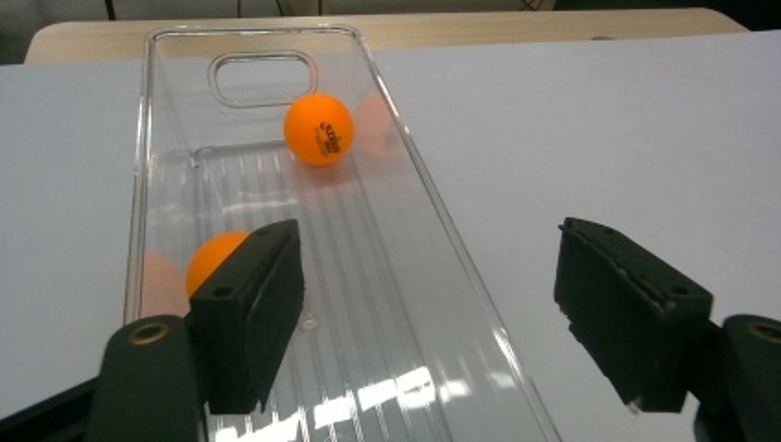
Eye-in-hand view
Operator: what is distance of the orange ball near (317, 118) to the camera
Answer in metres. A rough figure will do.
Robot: 0.21
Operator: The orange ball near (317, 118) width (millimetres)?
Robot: 37
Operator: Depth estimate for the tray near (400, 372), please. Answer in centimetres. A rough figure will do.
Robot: 17
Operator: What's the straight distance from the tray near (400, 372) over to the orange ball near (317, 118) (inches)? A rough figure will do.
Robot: 5
